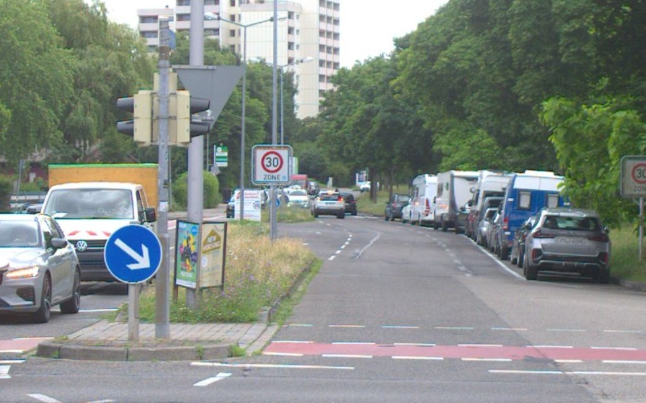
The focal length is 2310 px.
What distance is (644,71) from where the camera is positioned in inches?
2110

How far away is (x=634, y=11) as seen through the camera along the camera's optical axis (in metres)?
50.6

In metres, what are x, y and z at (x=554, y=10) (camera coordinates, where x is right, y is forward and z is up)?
(4.59, 46.24, 3.78)

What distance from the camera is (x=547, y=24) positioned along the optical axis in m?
45.6

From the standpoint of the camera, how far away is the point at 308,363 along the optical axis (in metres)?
21.8

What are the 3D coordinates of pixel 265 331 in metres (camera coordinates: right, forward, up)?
(-0.68, 27.00, -1.51)

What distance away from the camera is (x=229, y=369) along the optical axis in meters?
21.2

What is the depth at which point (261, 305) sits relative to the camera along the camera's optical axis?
30926 millimetres

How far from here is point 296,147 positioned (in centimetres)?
5578

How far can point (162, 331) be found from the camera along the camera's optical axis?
1041 inches

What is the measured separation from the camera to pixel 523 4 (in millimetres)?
48242

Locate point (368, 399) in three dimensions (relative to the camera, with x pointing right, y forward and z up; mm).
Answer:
(359, 18106, -1540)

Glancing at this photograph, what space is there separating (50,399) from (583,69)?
3034cm
